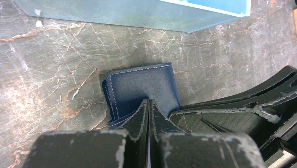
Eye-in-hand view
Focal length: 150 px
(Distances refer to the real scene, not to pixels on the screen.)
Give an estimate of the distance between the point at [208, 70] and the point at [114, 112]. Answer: 6 in
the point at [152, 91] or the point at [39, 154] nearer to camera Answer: the point at [39, 154]
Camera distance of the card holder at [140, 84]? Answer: 6 in
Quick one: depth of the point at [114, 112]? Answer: 6 in
